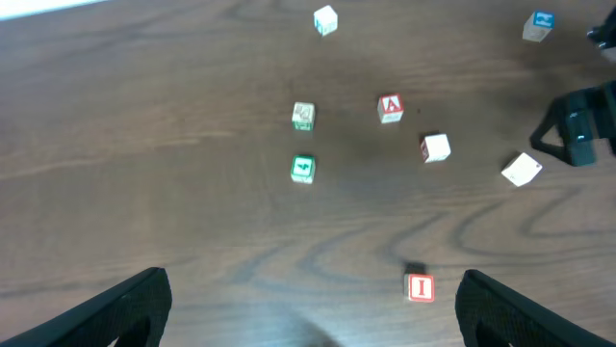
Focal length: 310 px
Q: Does the width of the red-marked cube at x=418, y=282 fall short of 1.6 centimeters?
A: no
Q: In this gripper camera view, is the block at x=523, y=169 too wide to fit between fingers that open to 2 centimeters?
A: yes
Q: Considering only the image's vertical axis, to reach the block at x=523, y=169, which way does the red-marked cube at x=418, y=282 need to move?
A: up
Q: Horizontally in the photo, is the path from the red-marked cube at x=418, y=282 to the block at x=523, y=169 to the right or to the left?
A: right
